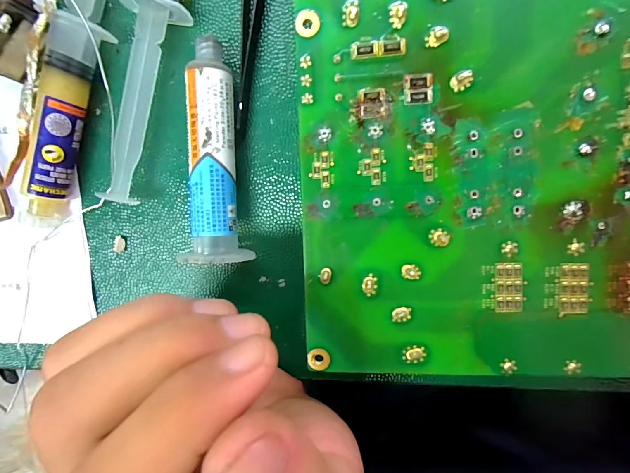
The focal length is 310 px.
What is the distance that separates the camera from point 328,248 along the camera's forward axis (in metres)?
0.10

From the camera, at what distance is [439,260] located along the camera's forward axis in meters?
0.10

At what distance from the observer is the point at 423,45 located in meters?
0.09

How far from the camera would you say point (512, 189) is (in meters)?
0.09

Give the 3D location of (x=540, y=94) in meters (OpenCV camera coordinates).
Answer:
(0.066, -0.042, 0.091)

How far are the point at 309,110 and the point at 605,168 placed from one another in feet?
0.29

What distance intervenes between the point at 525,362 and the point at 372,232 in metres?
0.06

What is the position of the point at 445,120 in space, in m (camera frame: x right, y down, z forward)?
(0.040, -0.035, 0.095)

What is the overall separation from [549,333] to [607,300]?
19 mm

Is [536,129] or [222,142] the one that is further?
[222,142]

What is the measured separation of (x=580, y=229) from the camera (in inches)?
3.67

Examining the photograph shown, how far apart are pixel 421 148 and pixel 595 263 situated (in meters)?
0.06

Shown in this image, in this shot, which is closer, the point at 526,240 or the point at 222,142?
the point at 526,240

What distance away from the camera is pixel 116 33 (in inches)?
5.40

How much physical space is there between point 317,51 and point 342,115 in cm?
2.1

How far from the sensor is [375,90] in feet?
0.32

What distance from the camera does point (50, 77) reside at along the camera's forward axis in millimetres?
127

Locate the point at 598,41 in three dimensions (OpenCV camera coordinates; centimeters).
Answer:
(8.0, -5.5, 8.8)

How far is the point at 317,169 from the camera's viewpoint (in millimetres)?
100

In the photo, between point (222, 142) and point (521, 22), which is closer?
point (521, 22)
